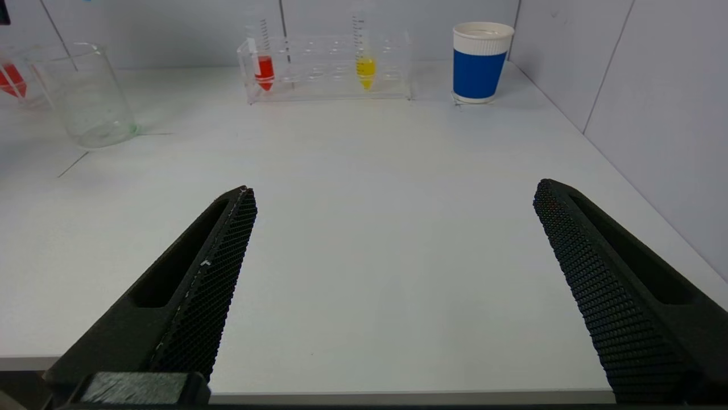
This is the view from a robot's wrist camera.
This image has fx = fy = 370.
Verify: width of the blue-and-white paper cup at (481,39) > 10 centimetres? Answer yes or no. Answer: no
